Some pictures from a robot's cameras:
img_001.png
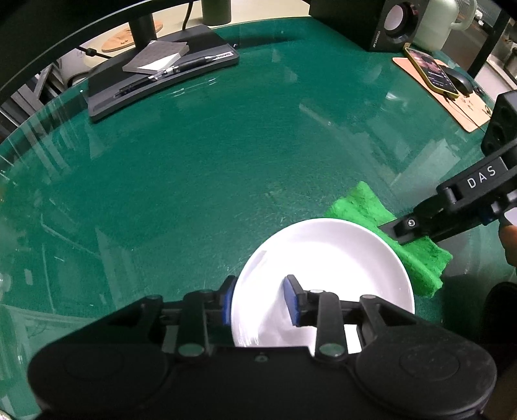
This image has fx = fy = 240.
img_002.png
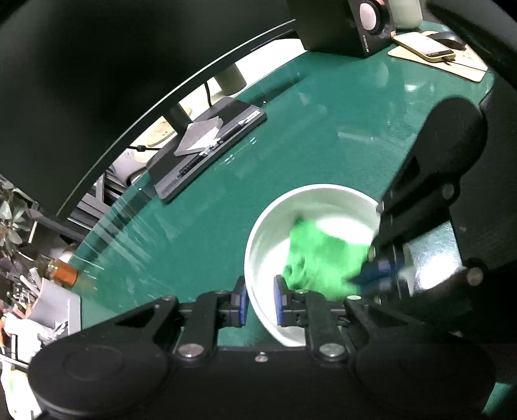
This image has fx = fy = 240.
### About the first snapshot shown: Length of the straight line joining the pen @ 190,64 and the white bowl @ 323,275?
about 31.3 cm

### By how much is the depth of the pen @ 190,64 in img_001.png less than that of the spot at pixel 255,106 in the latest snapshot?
17.4 cm

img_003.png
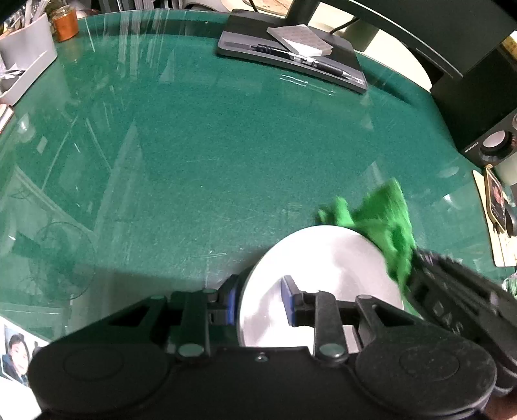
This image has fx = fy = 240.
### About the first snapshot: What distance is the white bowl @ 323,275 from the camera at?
about 14.6 cm

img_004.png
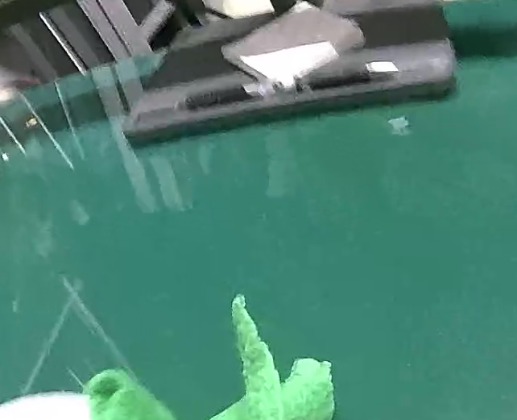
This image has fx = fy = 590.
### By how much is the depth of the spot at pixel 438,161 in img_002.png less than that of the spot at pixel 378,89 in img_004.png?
28.2 cm

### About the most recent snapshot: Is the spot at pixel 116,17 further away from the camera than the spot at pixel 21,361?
yes

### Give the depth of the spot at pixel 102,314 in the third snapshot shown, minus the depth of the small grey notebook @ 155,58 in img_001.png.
-12.8 cm

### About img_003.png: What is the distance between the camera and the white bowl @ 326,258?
about 16.2 cm

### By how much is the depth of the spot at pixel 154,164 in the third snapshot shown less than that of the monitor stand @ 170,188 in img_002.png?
18.6 cm

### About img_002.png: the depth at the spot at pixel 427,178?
about 9.3 cm

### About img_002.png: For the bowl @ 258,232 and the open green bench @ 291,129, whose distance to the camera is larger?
the open green bench

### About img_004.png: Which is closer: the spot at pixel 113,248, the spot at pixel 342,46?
the spot at pixel 113,248

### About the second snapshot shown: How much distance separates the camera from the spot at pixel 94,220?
about 120.4 cm

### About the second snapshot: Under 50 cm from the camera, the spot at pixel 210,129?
yes

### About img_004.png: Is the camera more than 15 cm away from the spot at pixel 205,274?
yes

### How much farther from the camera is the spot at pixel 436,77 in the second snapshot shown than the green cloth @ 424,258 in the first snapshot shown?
14.3 cm

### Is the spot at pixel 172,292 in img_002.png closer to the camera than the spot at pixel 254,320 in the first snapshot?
no

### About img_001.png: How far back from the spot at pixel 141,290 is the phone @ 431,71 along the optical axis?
about 14.0 cm

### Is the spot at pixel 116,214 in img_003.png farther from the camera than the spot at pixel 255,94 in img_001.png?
no

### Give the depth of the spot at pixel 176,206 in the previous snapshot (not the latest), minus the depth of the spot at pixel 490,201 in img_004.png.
-8.5 cm

